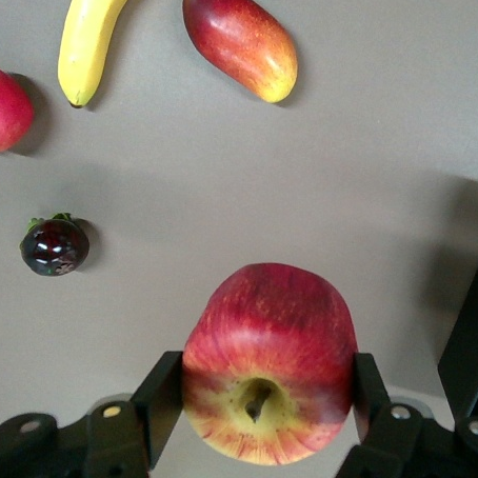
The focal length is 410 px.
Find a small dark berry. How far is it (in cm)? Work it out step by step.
Location: (54, 245)
Edge pixels: (47, 220), (62, 275)
Size in pixels = √((62 - 47)² + (275 - 220)²) = 57 px
Actual size ≈ 5.8 cm
Depth = focal length × actual size / size in pixels = 410 × 5.8 / 57 = 41.7 cm
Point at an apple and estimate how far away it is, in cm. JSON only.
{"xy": [267, 357], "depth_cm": 13.0}
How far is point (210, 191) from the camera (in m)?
0.429
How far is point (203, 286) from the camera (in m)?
0.457
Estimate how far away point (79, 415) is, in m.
0.512
